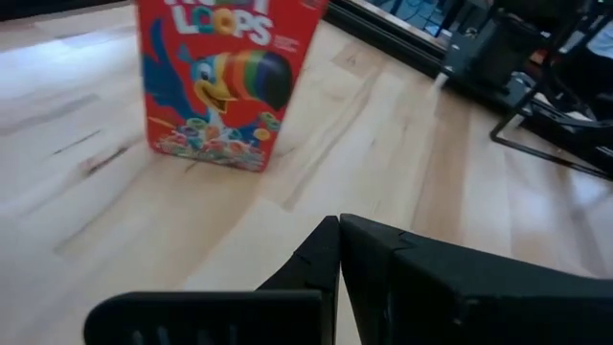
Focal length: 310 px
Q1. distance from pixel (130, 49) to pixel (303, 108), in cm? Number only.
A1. 15.4

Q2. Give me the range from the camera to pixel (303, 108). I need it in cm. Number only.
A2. 28.1

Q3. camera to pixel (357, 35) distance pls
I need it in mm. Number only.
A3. 429

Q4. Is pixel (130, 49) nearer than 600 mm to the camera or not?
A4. yep

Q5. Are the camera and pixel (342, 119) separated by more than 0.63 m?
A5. nope

